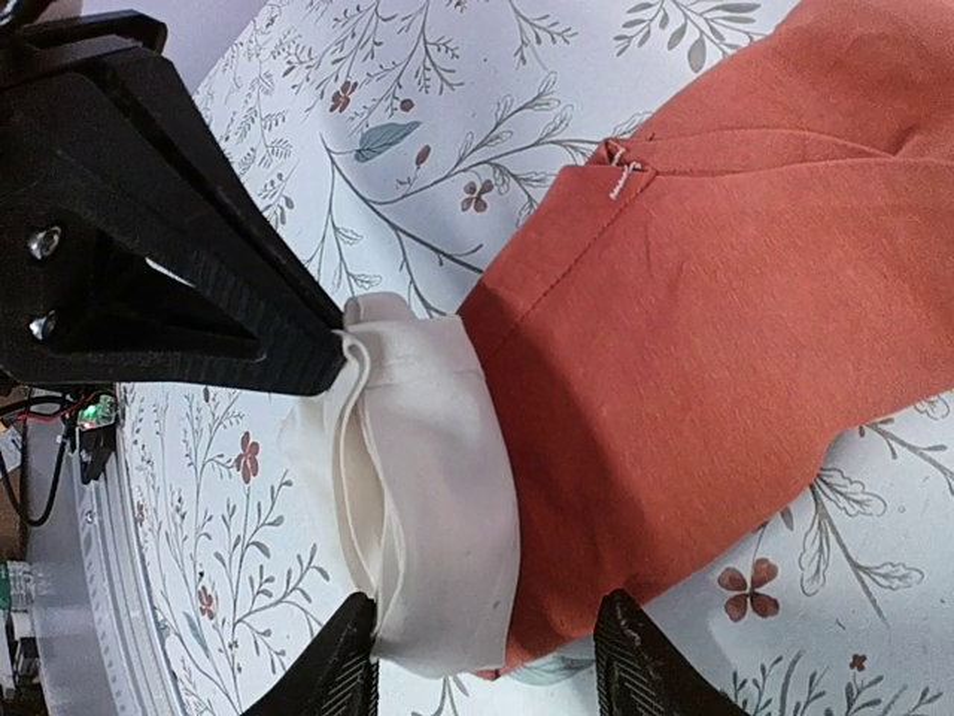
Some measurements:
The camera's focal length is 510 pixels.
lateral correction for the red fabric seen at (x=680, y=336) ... Right
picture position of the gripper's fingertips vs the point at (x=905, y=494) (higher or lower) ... Lower
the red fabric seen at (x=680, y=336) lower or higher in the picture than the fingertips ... Higher
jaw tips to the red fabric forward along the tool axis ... 3 cm
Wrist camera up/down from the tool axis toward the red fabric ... Up
